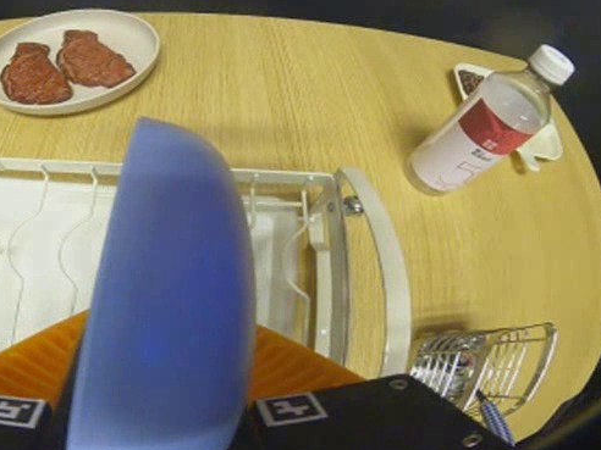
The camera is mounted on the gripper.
Give an estimate of the distance between the surface at (16, 182) and the surface at (78, 98).
approximately 4.0 inches
Which of these two is further from the camera: the surface at (16, 182), the surface at (373, 414)?
the surface at (16, 182)
In this picture, how far from the camera is the surface at (336, 29)?
approximately 18.6 inches
What distance is the surface at (415, 121) from the camera at?
approximately 17.1 inches
